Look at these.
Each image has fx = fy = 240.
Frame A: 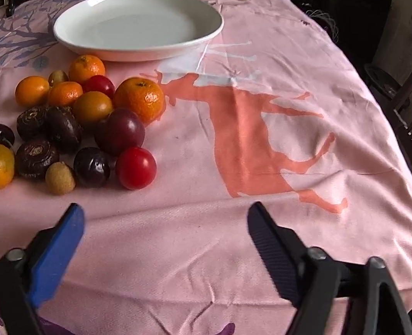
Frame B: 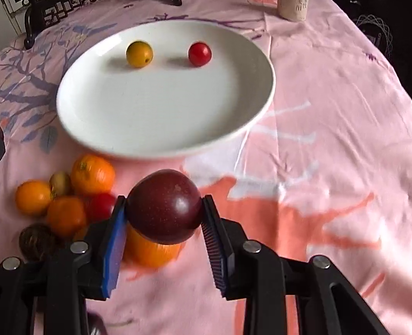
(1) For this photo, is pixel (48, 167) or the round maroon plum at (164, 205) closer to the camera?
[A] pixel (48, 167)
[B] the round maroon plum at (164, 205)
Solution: [B] the round maroon plum at (164, 205)
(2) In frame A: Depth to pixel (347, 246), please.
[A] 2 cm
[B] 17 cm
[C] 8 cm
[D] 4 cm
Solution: [B] 17 cm
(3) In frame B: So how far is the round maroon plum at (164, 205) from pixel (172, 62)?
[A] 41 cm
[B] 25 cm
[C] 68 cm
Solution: [B] 25 cm
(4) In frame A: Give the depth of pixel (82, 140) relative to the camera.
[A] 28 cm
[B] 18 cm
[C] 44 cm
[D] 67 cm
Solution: [B] 18 cm
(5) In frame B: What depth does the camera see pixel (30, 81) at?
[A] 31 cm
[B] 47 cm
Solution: [A] 31 cm
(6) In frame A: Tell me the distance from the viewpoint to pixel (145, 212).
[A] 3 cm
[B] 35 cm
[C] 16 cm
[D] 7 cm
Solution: [C] 16 cm
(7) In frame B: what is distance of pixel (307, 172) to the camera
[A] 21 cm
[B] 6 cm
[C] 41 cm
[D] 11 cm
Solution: [A] 21 cm
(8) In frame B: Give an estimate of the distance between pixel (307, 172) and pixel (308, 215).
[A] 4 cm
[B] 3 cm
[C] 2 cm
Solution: [A] 4 cm
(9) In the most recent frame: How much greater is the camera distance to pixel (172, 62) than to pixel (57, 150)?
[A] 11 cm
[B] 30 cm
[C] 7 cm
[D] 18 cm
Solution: [C] 7 cm
